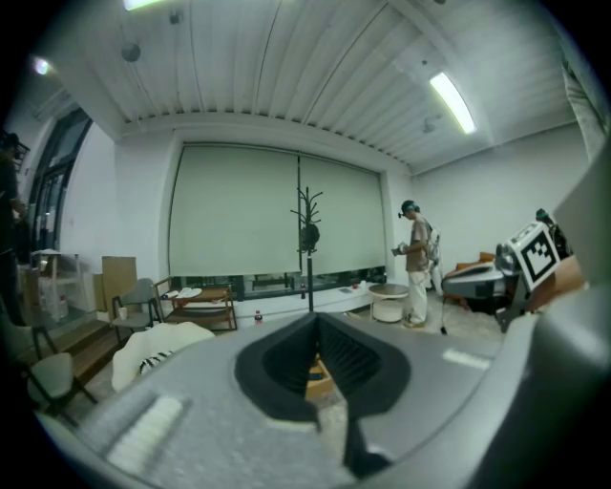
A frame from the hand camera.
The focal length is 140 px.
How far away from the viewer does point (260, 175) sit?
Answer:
~1.78 meters.
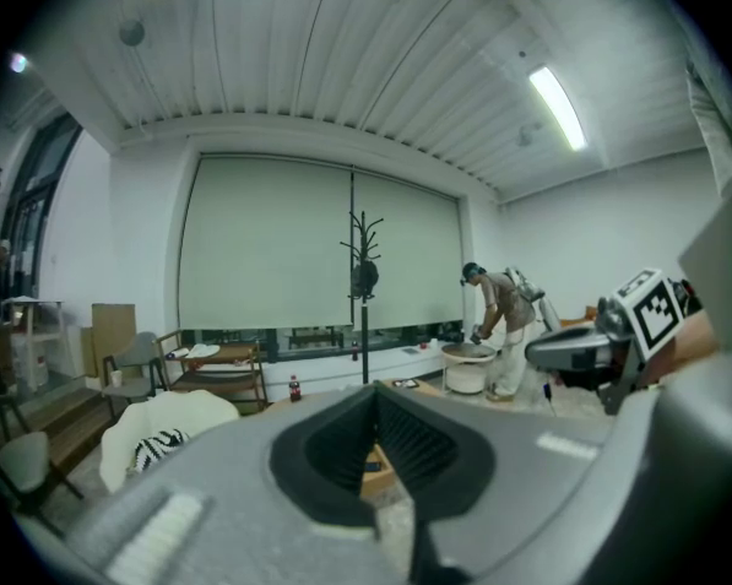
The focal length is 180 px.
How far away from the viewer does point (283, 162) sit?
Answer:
~1.61 meters.
